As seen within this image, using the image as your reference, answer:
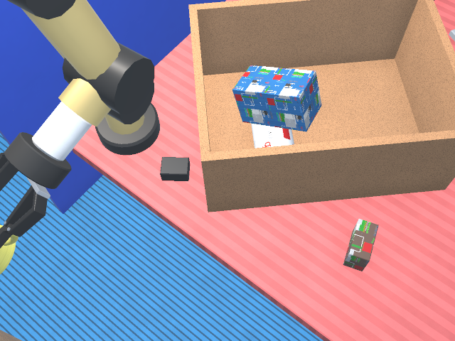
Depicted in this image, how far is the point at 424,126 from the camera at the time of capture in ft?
2.873

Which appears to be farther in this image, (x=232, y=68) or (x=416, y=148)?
(x=232, y=68)

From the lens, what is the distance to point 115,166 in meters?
0.885

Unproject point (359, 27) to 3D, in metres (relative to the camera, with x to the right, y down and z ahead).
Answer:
(0.235, -0.255, 0.900)

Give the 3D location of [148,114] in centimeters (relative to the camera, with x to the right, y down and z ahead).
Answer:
(-14.0, -9.9, 89.4)

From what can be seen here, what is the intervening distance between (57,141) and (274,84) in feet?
1.072

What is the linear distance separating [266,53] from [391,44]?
0.776ft

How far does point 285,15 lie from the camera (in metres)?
0.858

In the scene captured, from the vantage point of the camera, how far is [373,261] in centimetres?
79.3

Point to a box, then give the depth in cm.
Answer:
(278, 97), 75.8 cm

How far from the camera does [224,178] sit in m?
0.740

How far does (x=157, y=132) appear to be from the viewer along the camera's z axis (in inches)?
35.44

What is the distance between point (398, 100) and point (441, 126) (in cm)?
13.9

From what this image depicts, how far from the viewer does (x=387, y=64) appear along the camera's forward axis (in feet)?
3.211

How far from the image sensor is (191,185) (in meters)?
0.864

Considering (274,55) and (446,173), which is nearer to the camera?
(446,173)

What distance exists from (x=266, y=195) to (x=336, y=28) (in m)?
0.334

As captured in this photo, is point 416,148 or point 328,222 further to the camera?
point 328,222
